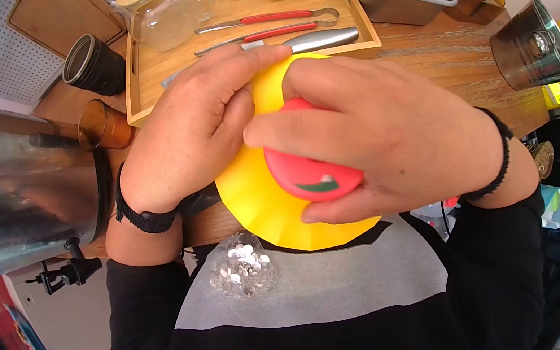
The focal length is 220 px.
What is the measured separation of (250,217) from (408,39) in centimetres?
36.0

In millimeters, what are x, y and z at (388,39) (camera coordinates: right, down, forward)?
(171, -213, 274)

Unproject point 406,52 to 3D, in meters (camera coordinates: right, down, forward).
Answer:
(0.201, -0.191, 0.272)

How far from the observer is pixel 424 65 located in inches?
10.64

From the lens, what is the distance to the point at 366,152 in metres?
0.089

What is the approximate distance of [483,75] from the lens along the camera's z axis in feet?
0.841

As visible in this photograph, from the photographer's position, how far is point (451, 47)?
0.262 meters

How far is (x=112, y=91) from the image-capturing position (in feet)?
0.895

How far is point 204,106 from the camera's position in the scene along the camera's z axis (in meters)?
0.113

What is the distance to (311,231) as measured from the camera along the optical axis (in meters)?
0.158

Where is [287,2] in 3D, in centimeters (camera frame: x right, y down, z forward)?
(0.8, -27.1, 27.4)

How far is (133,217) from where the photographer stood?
5.68 inches

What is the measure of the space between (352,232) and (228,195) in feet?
0.315

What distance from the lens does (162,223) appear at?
0.506ft
